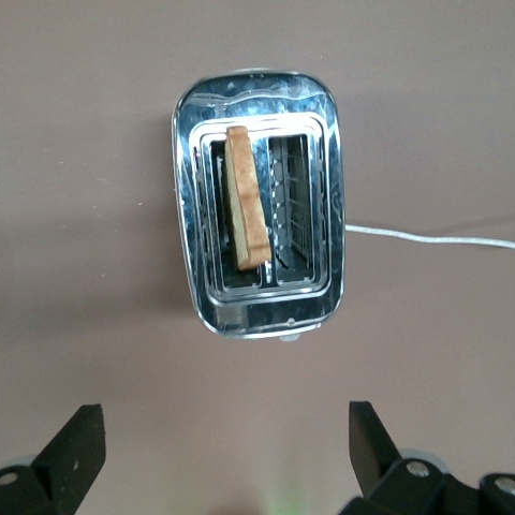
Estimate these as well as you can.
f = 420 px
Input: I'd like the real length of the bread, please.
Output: 11.9 centimetres
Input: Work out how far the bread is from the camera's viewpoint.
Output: 33.3 centimetres
